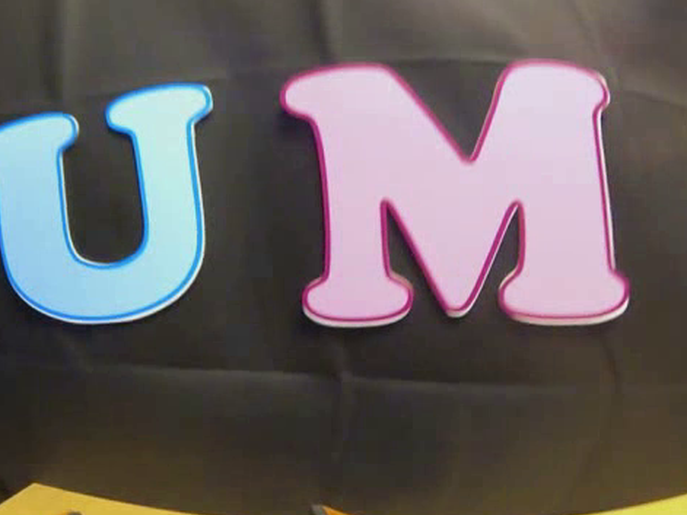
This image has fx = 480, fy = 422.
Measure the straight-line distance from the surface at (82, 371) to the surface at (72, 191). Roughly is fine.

About 28 centimeters apart.

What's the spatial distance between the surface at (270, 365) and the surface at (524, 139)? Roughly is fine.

Close to 41 centimeters.

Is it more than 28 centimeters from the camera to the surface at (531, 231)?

Yes.

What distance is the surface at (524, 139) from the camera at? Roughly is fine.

It's 48 centimeters away.

